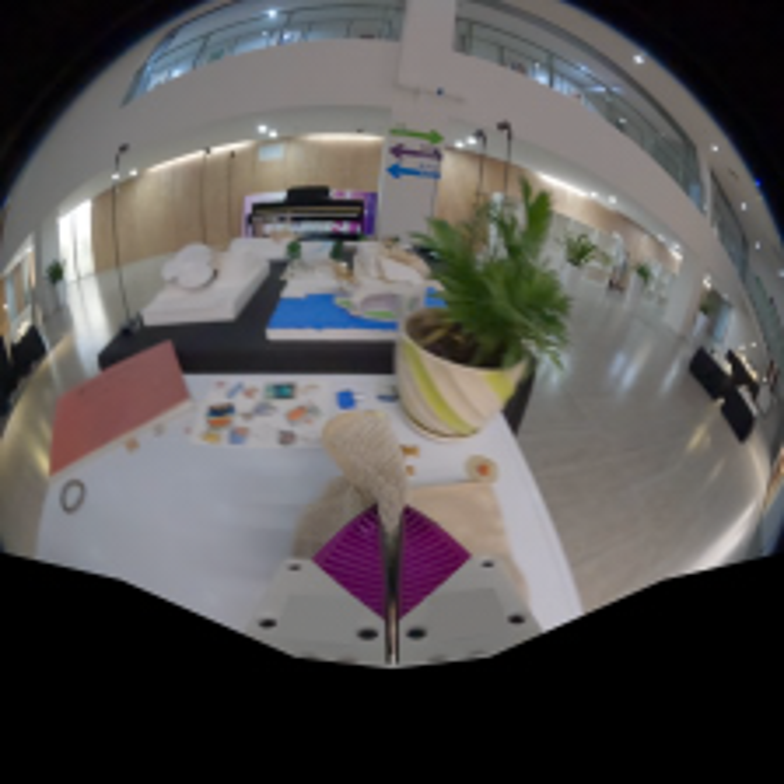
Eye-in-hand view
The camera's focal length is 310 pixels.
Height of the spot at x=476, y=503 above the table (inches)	1.3
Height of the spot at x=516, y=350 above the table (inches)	6.6
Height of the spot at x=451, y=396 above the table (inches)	4.1
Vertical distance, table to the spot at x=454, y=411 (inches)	3.2
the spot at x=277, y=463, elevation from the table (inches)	0.0
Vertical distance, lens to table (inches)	12.9
